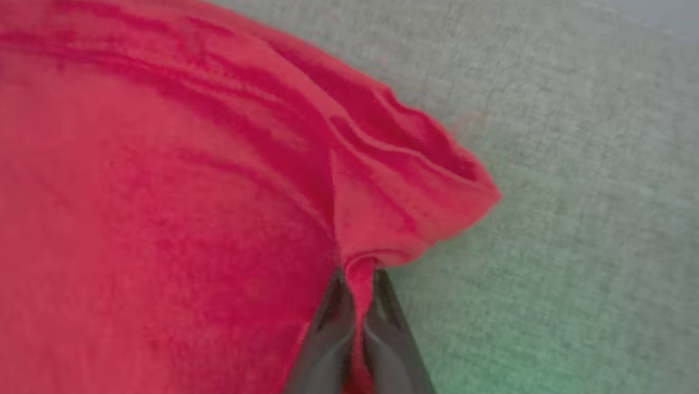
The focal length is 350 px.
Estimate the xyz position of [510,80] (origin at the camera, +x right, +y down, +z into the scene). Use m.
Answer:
(0.056, -0.040, 0.124)

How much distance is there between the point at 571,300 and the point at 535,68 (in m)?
0.079

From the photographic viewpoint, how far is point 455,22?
12.9 centimetres

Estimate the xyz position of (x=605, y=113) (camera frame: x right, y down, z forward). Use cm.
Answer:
(8.7, -2.9, 12.1)

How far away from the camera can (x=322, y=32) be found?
128 millimetres

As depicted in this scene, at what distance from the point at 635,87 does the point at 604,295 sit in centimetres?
7.2

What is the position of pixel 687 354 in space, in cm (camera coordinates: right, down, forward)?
(10.7, 5.0, 10.6)

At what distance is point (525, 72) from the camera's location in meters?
0.125

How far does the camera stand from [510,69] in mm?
125

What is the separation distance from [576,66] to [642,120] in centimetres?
2.9

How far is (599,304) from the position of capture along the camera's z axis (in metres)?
0.110

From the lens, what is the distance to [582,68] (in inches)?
4.89

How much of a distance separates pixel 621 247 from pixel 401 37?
0.101m

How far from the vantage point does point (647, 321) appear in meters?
0.109

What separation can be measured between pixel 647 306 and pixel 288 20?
0.503ft

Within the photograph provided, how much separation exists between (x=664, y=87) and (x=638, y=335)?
0.085 m

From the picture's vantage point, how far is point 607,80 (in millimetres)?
123

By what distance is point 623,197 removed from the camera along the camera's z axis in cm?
11.5
